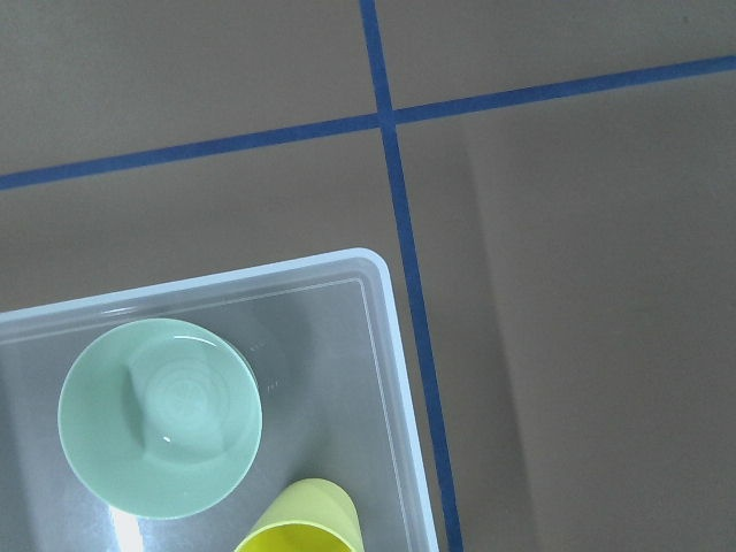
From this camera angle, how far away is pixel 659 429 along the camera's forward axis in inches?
13.92

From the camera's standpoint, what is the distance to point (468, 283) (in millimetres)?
352

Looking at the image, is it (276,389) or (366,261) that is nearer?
(366,261)

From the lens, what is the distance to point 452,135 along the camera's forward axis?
1.149 ft

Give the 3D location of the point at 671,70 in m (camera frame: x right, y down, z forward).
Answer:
(0.198, -0.137, 0.349)

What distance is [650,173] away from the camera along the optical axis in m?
0.350

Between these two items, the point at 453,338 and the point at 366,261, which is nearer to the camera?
the point at 366,261

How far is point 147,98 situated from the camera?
35.0cm

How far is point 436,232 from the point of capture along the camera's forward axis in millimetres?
352

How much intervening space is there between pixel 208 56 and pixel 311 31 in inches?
2.71

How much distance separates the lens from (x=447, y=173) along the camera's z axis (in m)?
0.351

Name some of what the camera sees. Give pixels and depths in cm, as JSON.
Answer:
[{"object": "cup", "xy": [301, 521], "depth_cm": 28.1}, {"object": "bowl", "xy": [159, 418], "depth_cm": 35.3}]

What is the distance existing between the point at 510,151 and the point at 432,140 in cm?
5.1

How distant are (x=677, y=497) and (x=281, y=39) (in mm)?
400

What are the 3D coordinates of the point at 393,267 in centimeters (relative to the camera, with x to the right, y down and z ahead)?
(1.7, -0.8, 35.2)

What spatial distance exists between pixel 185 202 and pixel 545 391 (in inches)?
10.54

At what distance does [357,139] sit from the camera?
1.149ft
